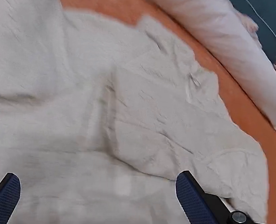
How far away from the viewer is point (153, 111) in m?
0.280

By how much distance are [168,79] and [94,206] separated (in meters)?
0.250

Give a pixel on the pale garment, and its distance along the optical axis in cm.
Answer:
(64, 128), 18.3 cm

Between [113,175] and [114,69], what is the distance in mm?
152

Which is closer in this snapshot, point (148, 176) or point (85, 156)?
point (85, 156)

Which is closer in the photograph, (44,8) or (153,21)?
(44,8)

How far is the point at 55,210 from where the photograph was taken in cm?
13.5

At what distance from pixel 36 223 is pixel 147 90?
224mm

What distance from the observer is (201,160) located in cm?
28.7

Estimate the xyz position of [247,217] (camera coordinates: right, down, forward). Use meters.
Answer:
(0.049, 0.044, 0.072)

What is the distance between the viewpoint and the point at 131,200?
0.583 feet

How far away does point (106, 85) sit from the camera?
0.256 metres

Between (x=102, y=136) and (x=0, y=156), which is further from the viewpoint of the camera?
(x=102, y=136)

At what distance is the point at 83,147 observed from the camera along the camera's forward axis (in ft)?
0.609

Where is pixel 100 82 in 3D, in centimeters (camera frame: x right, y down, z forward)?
(-4.6, -3.7, 25.2)

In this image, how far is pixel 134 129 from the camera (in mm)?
240

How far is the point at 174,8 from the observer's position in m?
0.676

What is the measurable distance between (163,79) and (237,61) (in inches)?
21.06
